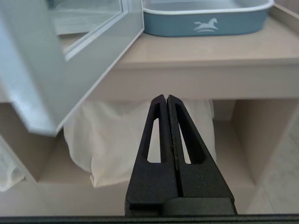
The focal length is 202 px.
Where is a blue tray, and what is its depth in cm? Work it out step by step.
Pixel: (208, 19)
Edges: (144, 18), (265, 18)
Size in the image = 265 - 144 = 121 px
Physical size ~ 29.8 cm
Depth = focal length * physical size / size in the image = 202 * 29.8 / 121 = 49.7 cm
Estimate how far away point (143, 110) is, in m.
0.63
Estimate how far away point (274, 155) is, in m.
0.59
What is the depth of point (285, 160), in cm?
118.0
